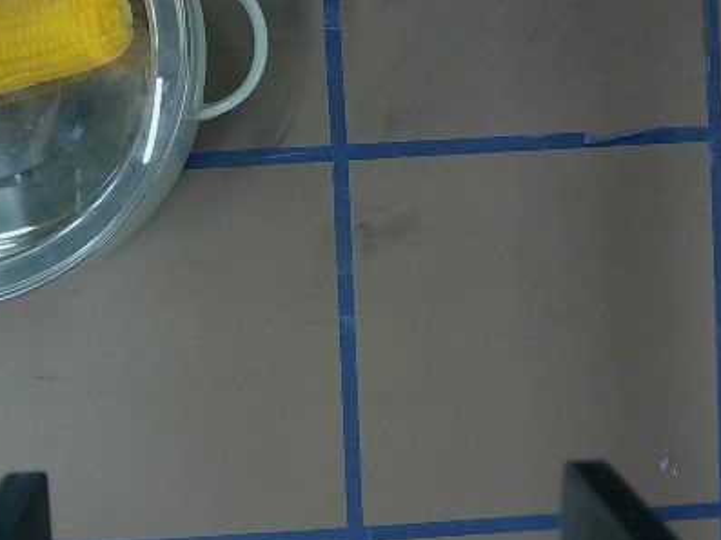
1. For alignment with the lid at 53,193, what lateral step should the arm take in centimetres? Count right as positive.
-11.2
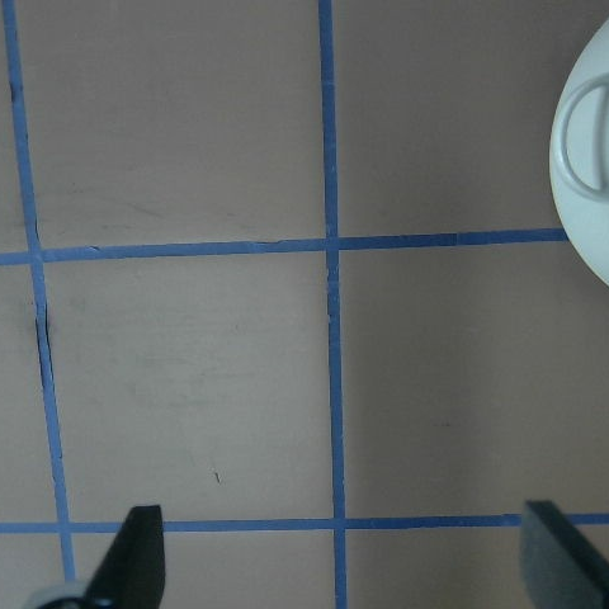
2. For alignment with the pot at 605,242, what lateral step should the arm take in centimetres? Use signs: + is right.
18.8
